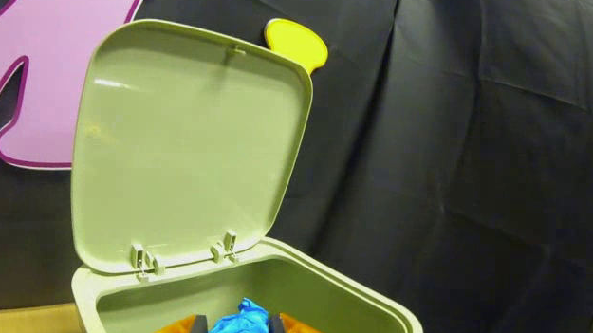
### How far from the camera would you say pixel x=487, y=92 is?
roughly 58.0 cm

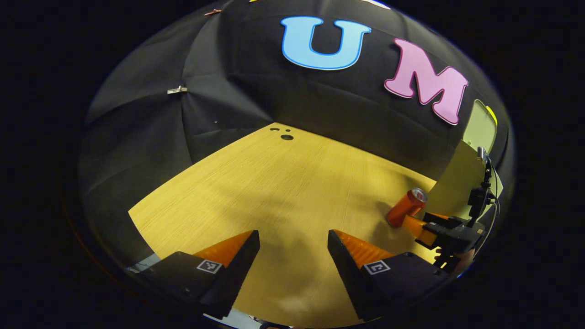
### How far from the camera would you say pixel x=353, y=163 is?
roughly 51.7 cm

